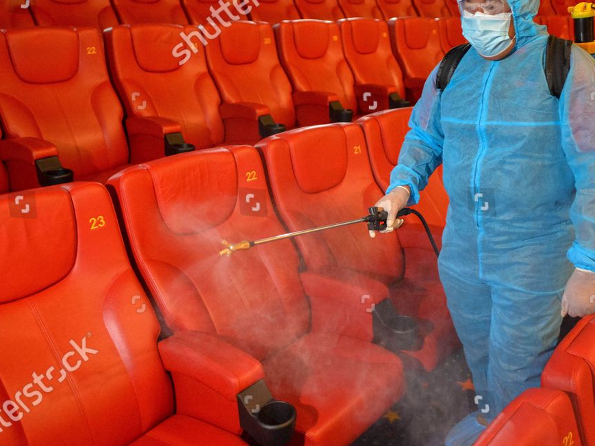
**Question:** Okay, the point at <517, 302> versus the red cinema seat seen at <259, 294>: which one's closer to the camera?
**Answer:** The point at <517, 302>

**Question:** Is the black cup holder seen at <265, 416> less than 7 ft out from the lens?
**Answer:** Yes

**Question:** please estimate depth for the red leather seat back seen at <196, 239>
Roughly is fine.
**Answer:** About 6 ft

